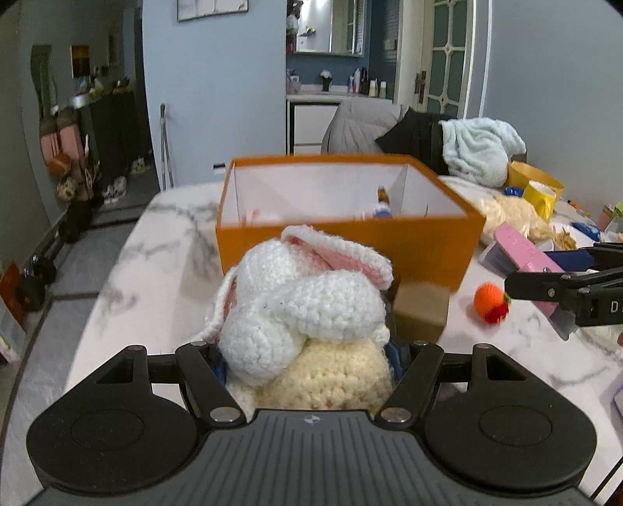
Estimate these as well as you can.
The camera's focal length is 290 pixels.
Q1. Camera distance of the spot at pixel (417, 414)?
A: 4.1 in
B: 7.4 in
C: 2.3 in
D: 1.3 in
A1. C: 2.3 in

Q2. Which one's further back, the spot at pixel (400, 382) or the spot at pixel (388, 86)?
A: the spot at pixel (400, 382)
B: the spot at pixel (388, 86)
A2. B: the spot at pixel (388, 86)

Q3. Taking depth into account, what's the distance between the spot at pixel (187, 355) and the spot at pixel (80, 281)?
A: 73.5 in
B: 33.7 in
A3. A: 73.5 in

Q4. Depth estimate for the spot at pixel (335, 319), please.
A: 1.8 in
B: 3.4 in
C: 1.0 in
A4. B: 3.4 in

Q5. Do you think the spot at pixel (80, 281) or the spot at pixel (187, 355) is closer to the camera?
A: the spot at pixel (80, 281)
B: the spot at pixel (187, 355)
A5. B: the spot at pixel (187, 355)

Q6. From the camera, how far is the spot at pixel (281, 63)?
A: 12.7 in
B: 126.8 in
C: 27.3 in
D: 58.9 in
A6. D: 58.9 in

Q7. how far apart the spot at pixel (388, 86) and the spot at pixel (335, 319)
A: 88.2 in
B: 320.6 in
C: 208.5 in
D: 135.6 in
A7. A: 88.2 in

